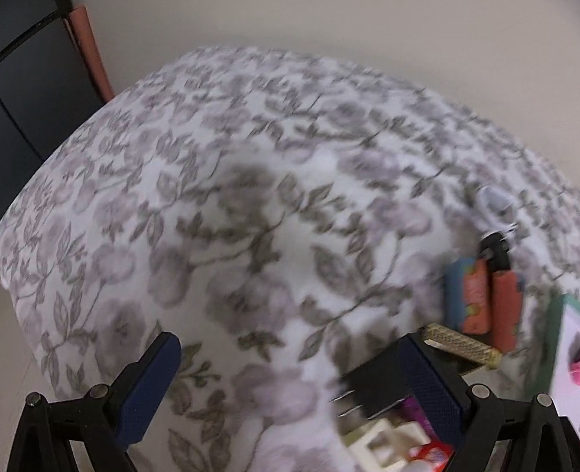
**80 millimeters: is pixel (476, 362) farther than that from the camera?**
Yes

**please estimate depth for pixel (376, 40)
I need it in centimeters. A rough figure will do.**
Somewhere near 39 centimeters.

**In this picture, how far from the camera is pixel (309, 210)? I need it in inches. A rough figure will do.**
It's 10 inches away.

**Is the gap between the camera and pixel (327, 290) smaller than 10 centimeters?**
No

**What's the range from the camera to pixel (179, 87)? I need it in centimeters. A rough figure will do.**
43 centimeters from the camera.

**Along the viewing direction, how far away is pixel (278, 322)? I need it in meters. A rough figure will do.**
0.20 meters from the camera.

